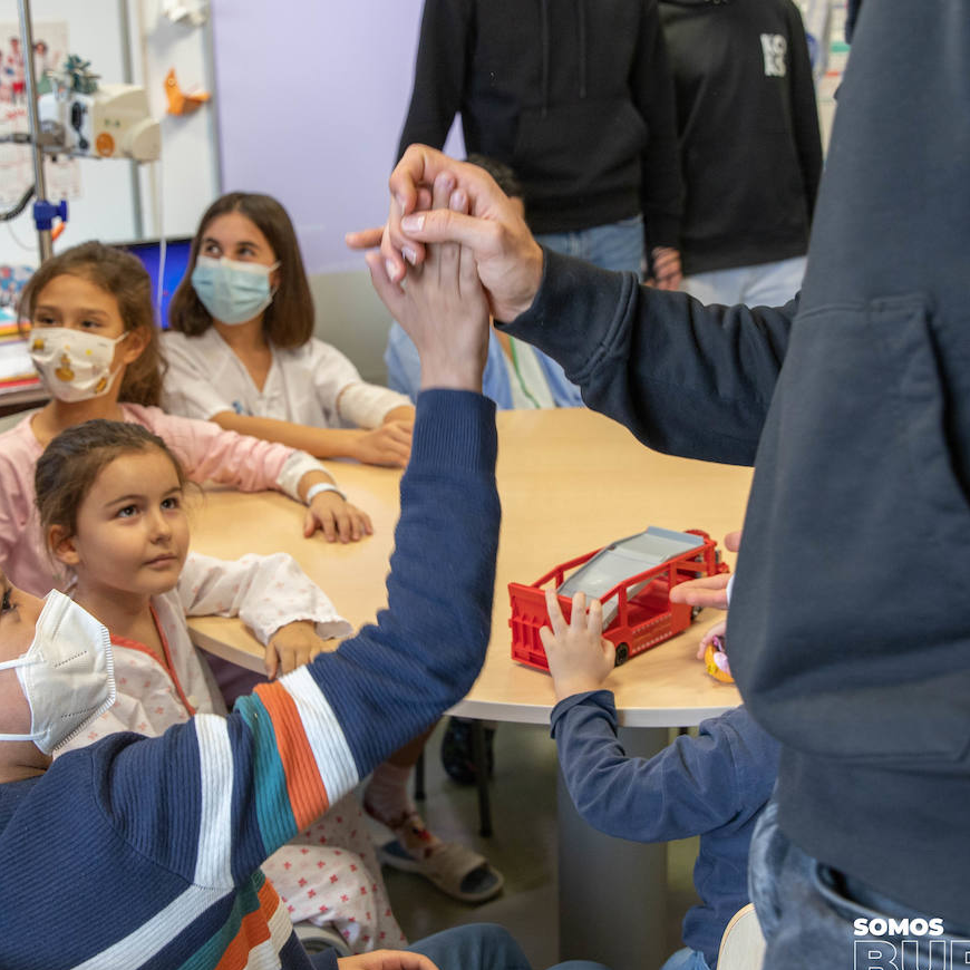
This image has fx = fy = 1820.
What's the actual width across the patterned face mask at pixel <73, 361>? In metres, please. Just the number.
=> 0.12
What's the actual width across the red toy truck at pixel <618, 590>? In metres, please. Just the number.
=> 0.11
which is deeper the patterned face mask at pixel <73, 361> or the white face mask at pixel <56, 676>
=> patterned face mask
